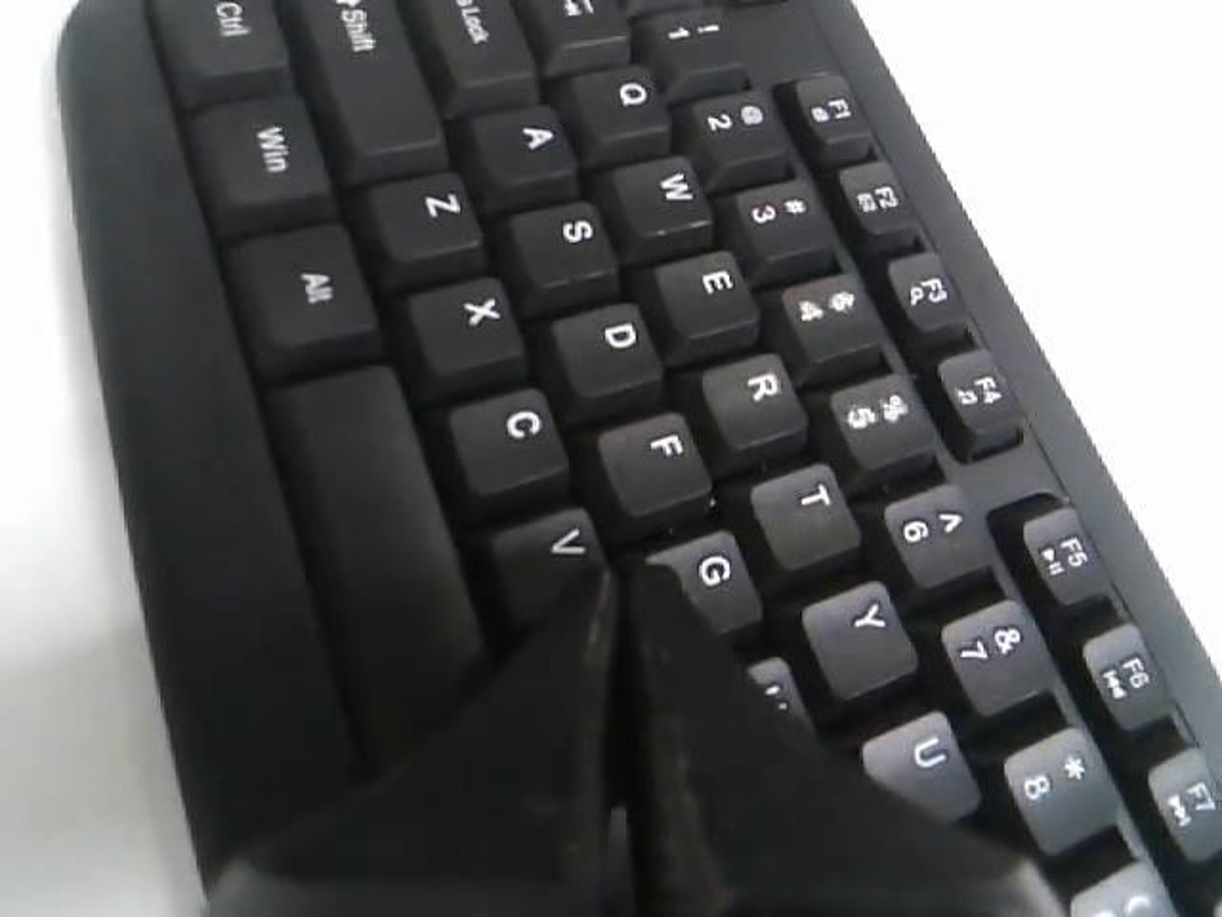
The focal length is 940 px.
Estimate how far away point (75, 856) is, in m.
0.121
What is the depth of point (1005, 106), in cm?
21.5
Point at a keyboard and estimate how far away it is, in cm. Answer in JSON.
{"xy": [493, 300], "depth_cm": 14.2}
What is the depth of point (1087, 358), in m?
0.195
